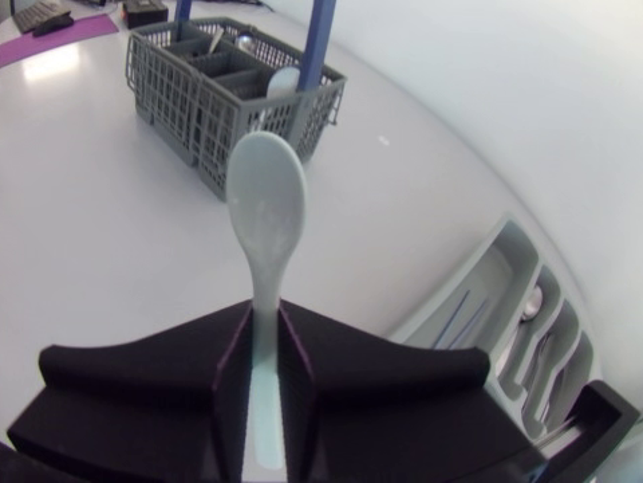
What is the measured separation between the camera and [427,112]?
25.07 inches

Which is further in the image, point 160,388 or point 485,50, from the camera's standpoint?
point 485,50

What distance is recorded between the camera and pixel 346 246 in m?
0.317

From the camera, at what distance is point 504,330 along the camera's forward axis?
263mm

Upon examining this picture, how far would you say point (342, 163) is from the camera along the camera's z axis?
1.303 feet

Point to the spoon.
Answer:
(265, 203)

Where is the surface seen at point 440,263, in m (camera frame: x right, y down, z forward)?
(0.146, 0.028, 0.354)

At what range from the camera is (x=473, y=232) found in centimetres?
41.8

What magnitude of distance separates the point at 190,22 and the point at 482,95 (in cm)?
58.1

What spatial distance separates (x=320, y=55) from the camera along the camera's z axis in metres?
0.219

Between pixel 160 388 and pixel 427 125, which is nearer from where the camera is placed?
pixel 160 388

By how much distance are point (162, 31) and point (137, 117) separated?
0.397ft

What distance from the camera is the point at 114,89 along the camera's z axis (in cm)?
34.1

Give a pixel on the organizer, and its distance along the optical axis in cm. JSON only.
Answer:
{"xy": [508, 336], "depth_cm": 26.0}

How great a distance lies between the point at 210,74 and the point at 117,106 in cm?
17.5

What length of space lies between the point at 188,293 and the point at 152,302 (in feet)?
0.103

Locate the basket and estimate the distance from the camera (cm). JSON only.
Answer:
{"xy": [236, 81], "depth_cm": 24.5}

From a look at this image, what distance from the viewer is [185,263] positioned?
0.243 meters

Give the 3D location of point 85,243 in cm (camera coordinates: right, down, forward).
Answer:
(-20.9, 0.4, 21.3)

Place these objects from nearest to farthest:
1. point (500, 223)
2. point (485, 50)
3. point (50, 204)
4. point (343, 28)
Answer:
point (50, 204), point (500, 223), point (485, 50), point (343, 28)
